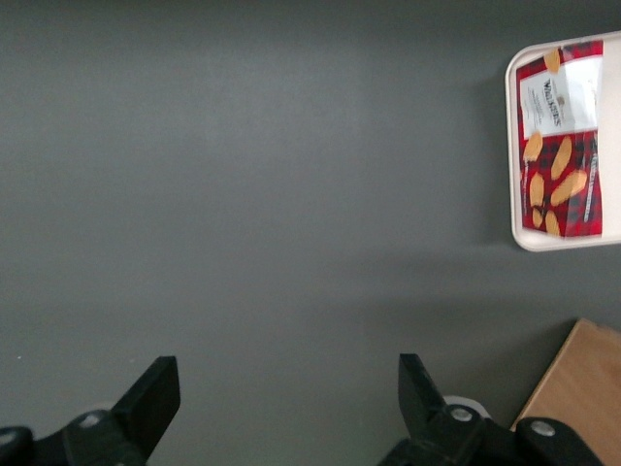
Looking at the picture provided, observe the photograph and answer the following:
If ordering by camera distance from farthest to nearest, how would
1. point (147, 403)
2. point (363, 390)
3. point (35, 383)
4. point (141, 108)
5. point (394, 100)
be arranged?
point (35, 383) > point (363, 390) > point (141, 108) > point (394, 100) > point (147, 403)

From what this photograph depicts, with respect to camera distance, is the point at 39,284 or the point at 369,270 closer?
the point at 369,270

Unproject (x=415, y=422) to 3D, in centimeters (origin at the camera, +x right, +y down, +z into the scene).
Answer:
(3.3, 6.0, 12.1)

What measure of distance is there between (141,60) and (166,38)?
4.9 cm

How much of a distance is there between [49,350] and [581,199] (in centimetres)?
83.0

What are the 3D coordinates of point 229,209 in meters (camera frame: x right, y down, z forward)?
(-0.126, -0.043, 0.566)

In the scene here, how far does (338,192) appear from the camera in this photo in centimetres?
54.6

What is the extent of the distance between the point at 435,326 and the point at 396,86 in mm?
352

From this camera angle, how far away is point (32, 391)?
0.66m

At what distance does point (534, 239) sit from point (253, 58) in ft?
1.54

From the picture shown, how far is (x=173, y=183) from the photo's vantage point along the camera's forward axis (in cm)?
56.7

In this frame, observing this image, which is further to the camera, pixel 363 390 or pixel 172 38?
pixel 363 390

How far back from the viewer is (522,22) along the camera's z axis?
0.48m

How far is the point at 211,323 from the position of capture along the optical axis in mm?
603

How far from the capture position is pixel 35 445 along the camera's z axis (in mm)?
101

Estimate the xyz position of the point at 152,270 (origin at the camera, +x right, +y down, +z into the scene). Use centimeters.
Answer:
(-25.5, 5.1, 59.6)

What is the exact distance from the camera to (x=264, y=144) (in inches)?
21.42

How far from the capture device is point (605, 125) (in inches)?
19.47

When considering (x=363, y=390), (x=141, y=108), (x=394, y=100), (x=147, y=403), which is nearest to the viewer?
(x=147, y=403)

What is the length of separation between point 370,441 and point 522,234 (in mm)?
403

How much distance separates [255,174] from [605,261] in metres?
0.51

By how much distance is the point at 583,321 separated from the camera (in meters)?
0.53

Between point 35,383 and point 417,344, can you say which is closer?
point 417,344
